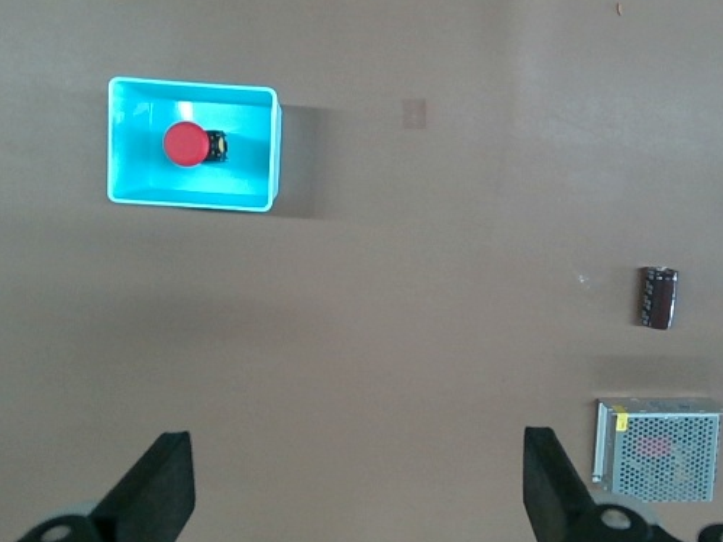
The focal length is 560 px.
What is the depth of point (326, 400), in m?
0.593
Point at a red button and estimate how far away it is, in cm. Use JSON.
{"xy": [184, 138], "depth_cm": 47.9}
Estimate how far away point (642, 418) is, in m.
0.569
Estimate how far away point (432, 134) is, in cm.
56.7
